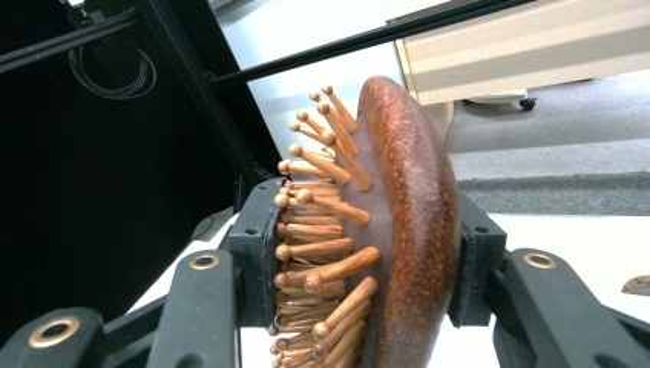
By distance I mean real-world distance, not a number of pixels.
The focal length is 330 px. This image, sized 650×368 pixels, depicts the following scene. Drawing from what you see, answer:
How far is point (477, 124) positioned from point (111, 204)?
1653mm

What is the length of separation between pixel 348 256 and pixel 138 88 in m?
1.444

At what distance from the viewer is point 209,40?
126.4cm

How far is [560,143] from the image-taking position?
1331 millimetres

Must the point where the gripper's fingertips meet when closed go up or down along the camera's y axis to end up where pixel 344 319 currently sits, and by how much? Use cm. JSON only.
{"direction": "down", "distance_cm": 2.6}

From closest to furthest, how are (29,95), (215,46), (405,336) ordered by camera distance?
(405,336)
(29,95)
(215,46)

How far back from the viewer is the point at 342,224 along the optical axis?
95 mm

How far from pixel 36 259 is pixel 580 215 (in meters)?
1.709

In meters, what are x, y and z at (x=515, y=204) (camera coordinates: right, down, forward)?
(0.678, 0.075, 1.172)

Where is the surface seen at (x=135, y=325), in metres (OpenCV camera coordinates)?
(-0.039, 0.029, 0.068)

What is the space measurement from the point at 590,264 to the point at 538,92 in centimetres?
172.7

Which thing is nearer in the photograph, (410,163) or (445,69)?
(410,163)

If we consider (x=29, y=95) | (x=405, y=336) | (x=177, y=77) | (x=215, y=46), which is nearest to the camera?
(x=405, y=336)

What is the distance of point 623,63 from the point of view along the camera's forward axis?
0.988 metres

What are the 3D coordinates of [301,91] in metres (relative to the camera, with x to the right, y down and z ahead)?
(-0.102, -0.413, 1.491)

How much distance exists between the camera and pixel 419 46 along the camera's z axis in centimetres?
119.5

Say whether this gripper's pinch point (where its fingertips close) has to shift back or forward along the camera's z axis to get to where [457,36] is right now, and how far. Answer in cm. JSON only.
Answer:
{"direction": "forward", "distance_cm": 100.5}

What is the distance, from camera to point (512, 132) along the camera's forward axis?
4.932 feet

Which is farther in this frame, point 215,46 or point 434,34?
point 215,46

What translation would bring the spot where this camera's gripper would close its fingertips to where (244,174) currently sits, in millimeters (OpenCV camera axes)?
(-366, -49, 1384)

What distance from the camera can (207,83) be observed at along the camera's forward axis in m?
1.333

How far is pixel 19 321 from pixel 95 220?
0.350m

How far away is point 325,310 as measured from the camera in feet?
0.294

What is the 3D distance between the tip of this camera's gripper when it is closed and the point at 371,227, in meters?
0.028

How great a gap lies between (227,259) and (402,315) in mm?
40

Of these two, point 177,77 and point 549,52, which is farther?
point 177,77

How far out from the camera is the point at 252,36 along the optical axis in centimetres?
140.9
